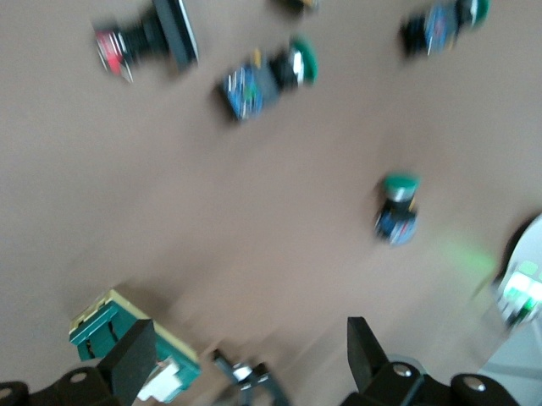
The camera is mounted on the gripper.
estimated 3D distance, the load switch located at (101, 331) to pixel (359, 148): 29.5 cm
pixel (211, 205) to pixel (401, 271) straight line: 28.9 cm
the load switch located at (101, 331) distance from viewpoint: 26.6 cm
